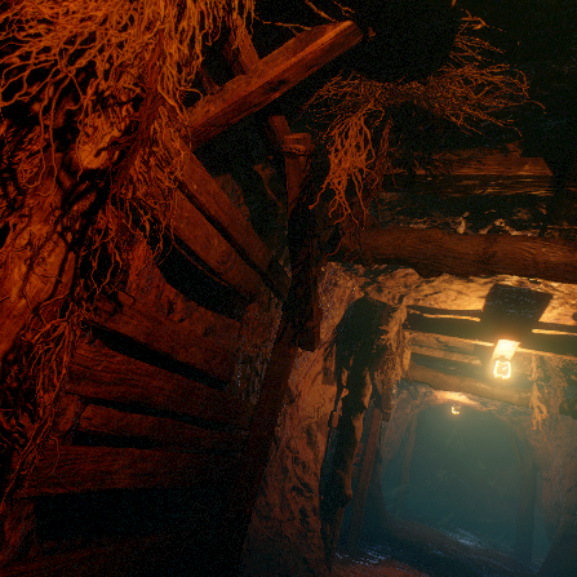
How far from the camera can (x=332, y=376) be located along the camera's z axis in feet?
22.8

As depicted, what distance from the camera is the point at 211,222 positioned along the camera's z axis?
2.86m

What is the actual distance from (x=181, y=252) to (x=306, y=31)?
5.66 ft

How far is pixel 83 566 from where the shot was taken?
6.90 feet

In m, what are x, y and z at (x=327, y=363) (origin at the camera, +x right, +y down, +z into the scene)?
(0.61, 1.24, 6.89)

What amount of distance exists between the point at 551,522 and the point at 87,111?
1707 cm

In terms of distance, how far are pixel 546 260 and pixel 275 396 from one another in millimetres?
2490

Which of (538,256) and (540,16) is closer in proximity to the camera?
(540,16)

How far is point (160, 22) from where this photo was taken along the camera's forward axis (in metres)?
1.61

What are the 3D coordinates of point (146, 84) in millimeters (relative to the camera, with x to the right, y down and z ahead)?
(-538, -766, 1514)

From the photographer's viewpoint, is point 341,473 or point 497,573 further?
point 497,573

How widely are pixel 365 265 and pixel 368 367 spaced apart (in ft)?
11.1

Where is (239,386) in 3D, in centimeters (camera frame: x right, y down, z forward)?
(-49, 95, 395)

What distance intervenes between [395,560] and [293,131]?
860 cm

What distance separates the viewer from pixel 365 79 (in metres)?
2.91

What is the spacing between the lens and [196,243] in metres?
2.67

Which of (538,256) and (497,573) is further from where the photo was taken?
(497,573)

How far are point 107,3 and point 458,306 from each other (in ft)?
21.6

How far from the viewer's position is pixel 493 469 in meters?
20.1

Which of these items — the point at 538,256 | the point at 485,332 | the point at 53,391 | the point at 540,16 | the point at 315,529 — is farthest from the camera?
the point at 485,332

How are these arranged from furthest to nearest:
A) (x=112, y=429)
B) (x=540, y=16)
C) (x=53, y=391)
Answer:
(x=540, y=16)
(x=112, y=429)
(x=53, y=391)

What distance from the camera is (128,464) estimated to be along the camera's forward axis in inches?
92.6

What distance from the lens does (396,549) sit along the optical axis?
33.8ft
